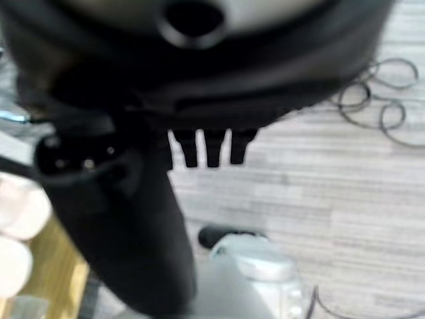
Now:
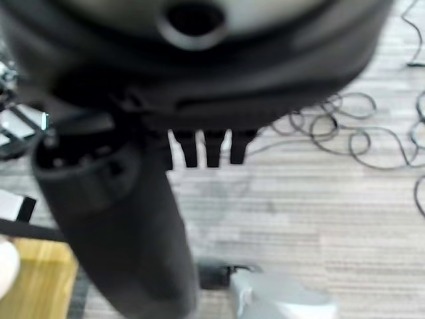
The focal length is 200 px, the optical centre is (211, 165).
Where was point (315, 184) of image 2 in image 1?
[334, 159]
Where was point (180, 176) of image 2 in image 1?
hidden
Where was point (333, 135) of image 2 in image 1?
[364, 106]
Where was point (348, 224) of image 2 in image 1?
[364, 202]
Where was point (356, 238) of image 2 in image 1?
[371, 217]
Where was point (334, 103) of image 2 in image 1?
[370, 69]
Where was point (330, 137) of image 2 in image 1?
[360, 109]
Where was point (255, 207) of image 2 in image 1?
[268, 178]
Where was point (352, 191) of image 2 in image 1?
[375, 168]
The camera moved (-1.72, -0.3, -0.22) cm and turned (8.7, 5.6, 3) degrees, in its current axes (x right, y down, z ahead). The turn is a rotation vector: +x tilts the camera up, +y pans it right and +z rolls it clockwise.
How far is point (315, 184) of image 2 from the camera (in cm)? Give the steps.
Match in image 1: (334, 159)
Lens distortion: small
With the camera's turn undone = (334, 159) rotated by (-8.7, -5.6, -3) degrees = (309, 183)
Parallax in x = 309 − 315 = -6 px, too small to triangulate
Estimated depth ≈ 62.5 cm
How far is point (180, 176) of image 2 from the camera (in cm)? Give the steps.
Match in image 1: hidden, so can't triangulate
Estimated depth ≈ 68.8 cm
